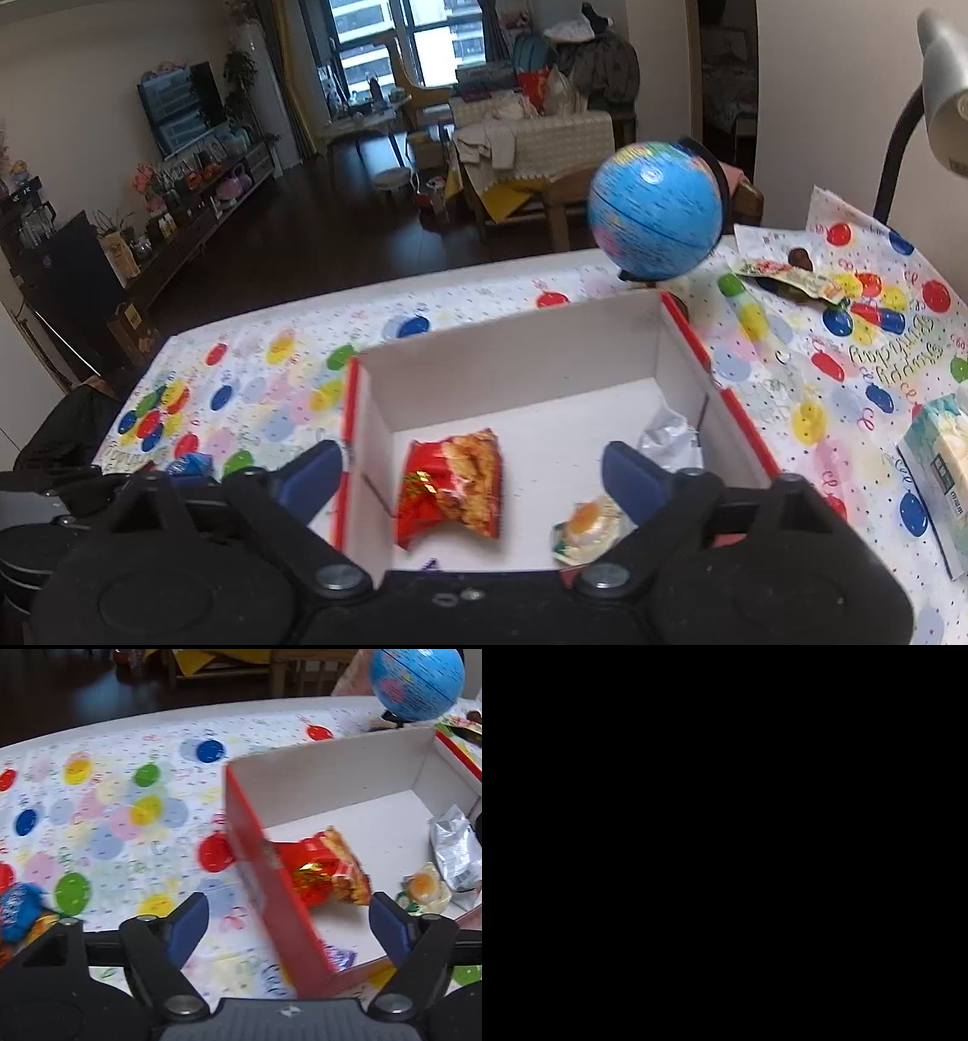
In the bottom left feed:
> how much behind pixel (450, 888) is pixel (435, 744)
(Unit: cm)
5.5
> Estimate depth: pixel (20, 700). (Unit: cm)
202.9
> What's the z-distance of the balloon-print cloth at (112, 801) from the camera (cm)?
44.1
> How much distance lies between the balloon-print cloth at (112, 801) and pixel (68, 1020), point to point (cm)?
41.7
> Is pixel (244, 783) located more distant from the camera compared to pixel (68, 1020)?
yes
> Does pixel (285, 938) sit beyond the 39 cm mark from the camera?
no
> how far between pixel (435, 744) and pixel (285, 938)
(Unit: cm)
31.9
